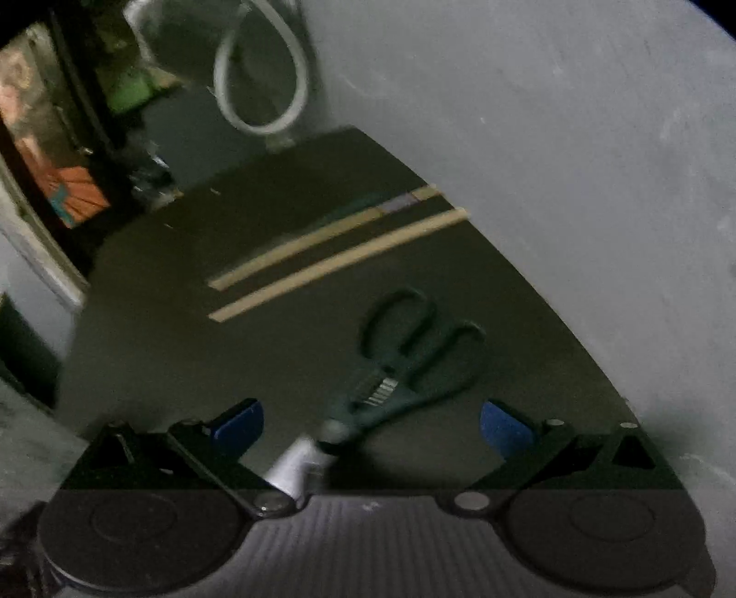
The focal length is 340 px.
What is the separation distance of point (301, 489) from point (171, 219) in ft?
1.43

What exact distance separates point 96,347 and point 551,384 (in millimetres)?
442

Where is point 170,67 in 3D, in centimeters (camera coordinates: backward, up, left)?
(-41.4, 45.9, 37.0)

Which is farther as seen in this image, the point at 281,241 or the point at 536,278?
the point at 281,241

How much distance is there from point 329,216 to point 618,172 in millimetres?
270

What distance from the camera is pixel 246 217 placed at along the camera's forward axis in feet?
1.22

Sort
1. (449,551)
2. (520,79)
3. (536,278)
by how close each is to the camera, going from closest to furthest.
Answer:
(449,551) < (520,79) < (536,278)

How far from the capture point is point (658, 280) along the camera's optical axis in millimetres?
121

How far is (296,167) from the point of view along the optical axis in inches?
16.84

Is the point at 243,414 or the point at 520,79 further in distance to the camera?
the point at 520,79

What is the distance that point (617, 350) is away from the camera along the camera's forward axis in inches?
6.70

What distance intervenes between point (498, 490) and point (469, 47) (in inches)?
9.63

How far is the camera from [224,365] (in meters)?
0.24

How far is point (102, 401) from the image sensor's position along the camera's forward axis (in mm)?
247

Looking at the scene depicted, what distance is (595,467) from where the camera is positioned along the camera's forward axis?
60 mm

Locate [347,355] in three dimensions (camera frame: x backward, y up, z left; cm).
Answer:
(-23.1, -2.5, 1.7)

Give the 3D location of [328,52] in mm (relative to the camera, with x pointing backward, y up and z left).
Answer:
(-439, 445, 74)

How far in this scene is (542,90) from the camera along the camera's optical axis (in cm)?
13.8

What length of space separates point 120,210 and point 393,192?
1.60 metres

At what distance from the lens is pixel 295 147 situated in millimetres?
478

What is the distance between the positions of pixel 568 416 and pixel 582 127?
0.528ft

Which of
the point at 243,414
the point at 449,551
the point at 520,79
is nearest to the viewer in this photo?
the point at 449,551

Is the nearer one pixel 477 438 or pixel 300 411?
pixel 477 438
